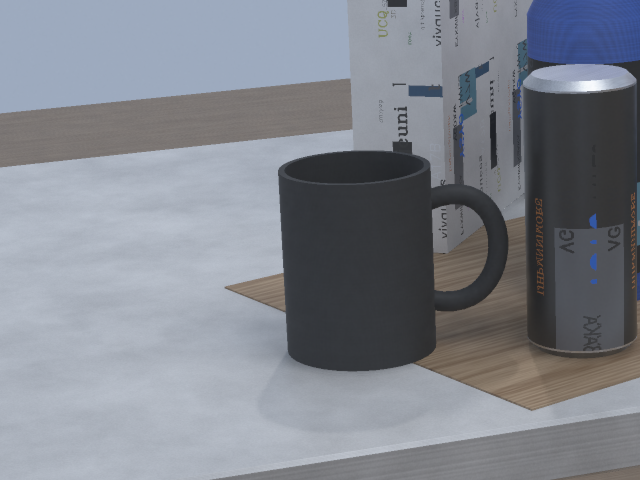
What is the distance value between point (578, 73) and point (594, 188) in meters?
0.055

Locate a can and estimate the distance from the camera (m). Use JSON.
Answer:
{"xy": [581, 209], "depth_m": 0.863}

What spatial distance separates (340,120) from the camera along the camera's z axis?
5.058 meters

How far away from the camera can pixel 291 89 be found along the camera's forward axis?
18.171 ft

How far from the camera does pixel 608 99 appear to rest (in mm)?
851

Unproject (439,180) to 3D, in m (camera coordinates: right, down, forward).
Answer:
(0.068, -0.034, 1.062)

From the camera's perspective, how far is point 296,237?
88.1 centimetres

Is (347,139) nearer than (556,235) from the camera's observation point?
No

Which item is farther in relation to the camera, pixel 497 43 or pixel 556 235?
pixel 497 43

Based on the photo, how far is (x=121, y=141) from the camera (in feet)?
16.162

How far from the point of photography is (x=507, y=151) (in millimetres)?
1165

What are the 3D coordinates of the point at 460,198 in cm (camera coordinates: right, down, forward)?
(6.8, -2.0, 89.4)

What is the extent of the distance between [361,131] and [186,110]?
4256mm

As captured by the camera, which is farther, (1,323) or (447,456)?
(1,323)

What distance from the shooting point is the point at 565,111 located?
0.852 meters

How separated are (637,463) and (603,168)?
137 mm

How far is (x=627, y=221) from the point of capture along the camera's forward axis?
2.863 feet

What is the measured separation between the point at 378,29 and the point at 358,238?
222 mm
